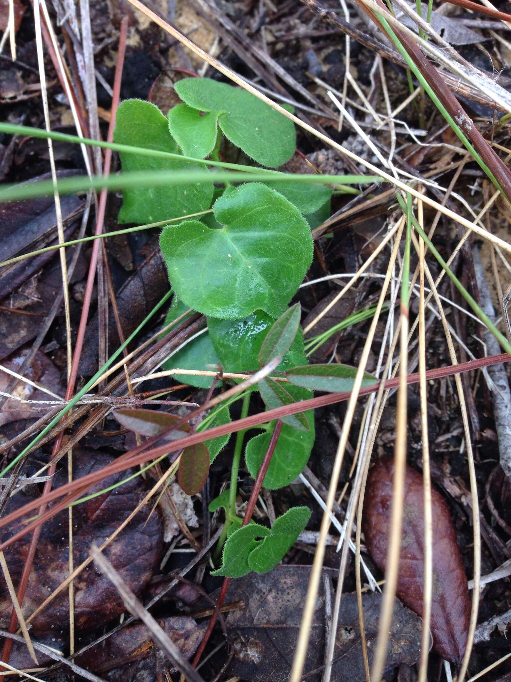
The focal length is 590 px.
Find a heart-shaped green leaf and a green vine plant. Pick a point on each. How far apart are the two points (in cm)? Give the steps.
Heart-shaped green leaf: at (240, 255), depth ~ 15.3 cm
Green vine plant: at (233, 289), depth ~ 15.0 cm
Gap across the image ~ 0.9 cm
Depth gap = 15.3 - 15.0 = 0.3 cm
Straight-line distance = sqrt(gap across the image**2 + depth gap**2) = sqrt(0.9**2 + 0.3**2) = 0.9 cm
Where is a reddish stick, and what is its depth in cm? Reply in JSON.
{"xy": [247, 521], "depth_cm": 14.9}
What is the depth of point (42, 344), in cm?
17.0
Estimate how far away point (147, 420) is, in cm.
12.6
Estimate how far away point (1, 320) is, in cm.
16.8
